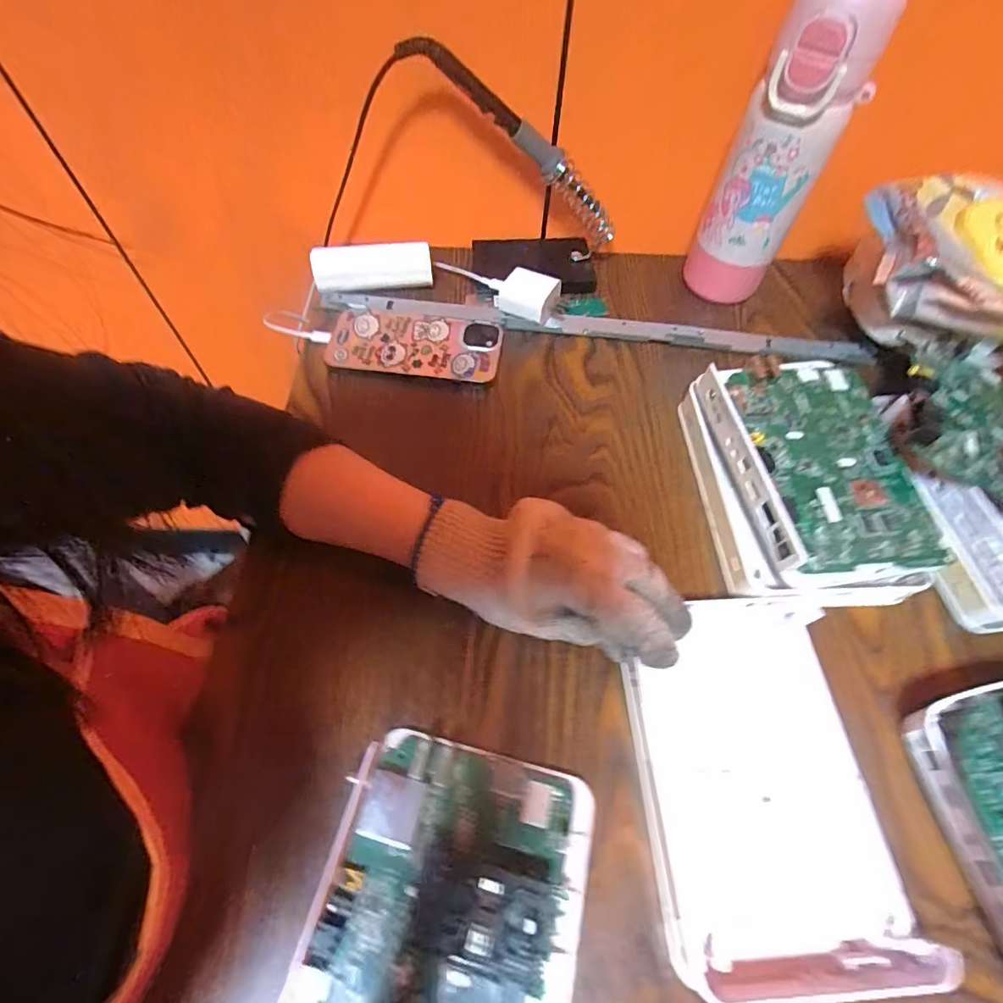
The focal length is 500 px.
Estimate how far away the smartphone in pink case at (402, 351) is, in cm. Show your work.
Endpoints: (330, 335), (501, 353)
Physical size ≈ 15.1 cm
Size in the image = √((501 - 330)² + (353 - 335)²) = 172 px
Distance = focal length · physical size / size in the image = 500 · 15.1 / 172 = 43.9 cm
